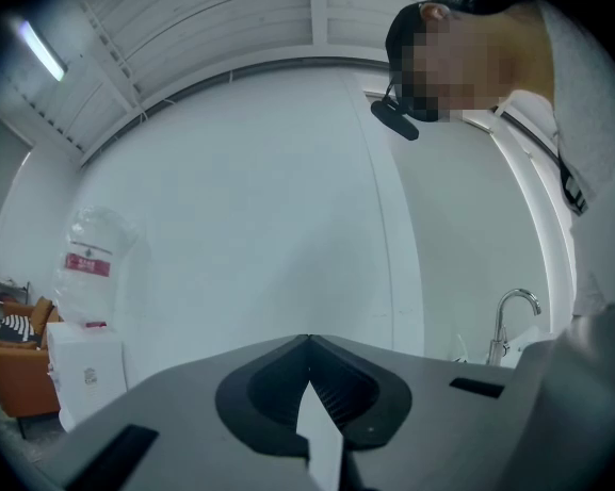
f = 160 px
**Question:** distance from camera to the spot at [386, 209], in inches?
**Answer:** The spot at [386, 209] sits about 18.3 inches away.

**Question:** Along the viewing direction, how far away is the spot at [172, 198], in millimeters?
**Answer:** Its depth is about 565 millimeters.

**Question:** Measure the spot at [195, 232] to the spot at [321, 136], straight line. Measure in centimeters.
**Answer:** About 59.8 centimeters.

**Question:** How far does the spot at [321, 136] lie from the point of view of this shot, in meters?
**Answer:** Maybe 0.591 meters.

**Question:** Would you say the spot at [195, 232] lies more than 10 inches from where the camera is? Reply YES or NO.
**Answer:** YES

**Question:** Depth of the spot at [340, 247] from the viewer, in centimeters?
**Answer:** Roughly 43.6 centimeters from the viewpoint.

